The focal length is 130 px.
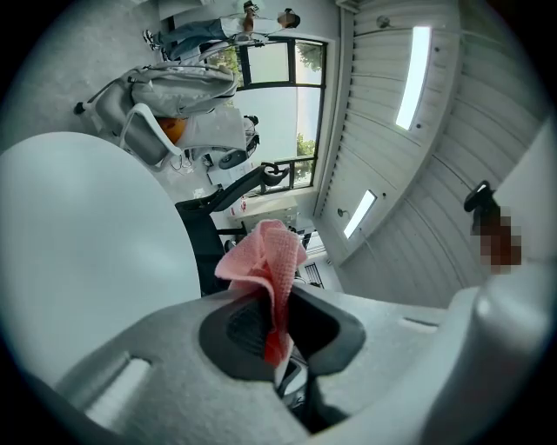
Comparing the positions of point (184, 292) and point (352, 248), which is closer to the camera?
point (184, 292)

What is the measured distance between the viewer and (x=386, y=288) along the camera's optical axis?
2135 mm

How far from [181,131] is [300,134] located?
3.040 meters

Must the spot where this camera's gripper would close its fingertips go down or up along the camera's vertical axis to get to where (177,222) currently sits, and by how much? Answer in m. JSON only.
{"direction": "up", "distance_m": 0.050}

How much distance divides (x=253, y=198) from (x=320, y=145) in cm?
239.7

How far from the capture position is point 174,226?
30.7cm

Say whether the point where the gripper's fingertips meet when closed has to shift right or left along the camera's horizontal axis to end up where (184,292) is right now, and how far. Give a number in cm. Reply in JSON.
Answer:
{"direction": "left", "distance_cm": 25.2}

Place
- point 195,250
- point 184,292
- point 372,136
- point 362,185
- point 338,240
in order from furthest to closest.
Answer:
1. point 338,240
2. point 362,185
3. point 372,136
4. point 195,250
5. point 184,292

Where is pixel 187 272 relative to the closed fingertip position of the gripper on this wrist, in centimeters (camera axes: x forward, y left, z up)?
(20.7, 26.5, -9.4)

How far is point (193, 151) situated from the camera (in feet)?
5.971

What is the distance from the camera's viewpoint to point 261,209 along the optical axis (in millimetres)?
3605

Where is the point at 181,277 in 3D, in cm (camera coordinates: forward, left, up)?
(28.5, 25.4, -15.0)

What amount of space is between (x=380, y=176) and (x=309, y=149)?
1969 mm

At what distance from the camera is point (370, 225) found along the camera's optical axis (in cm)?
246.4

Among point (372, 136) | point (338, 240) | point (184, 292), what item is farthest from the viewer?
point (338, 240)

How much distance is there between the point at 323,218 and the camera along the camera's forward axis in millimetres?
4650

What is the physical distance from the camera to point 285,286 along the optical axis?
0.292 feet

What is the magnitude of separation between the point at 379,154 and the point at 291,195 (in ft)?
8.435

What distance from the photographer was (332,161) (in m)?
3.197

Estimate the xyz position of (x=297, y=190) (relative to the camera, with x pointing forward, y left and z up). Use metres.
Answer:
(4.095, -0.607, 0.960)

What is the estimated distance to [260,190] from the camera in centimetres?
386.2

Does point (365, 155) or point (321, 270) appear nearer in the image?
point (365, 155)

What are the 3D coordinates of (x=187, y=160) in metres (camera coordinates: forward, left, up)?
(1.658, 1.371, 0.919)

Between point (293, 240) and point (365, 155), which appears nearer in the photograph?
point (293, 240)

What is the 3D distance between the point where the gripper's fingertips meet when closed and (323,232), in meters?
4.614

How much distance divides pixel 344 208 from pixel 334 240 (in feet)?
3.980

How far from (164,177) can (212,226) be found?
0.835 m
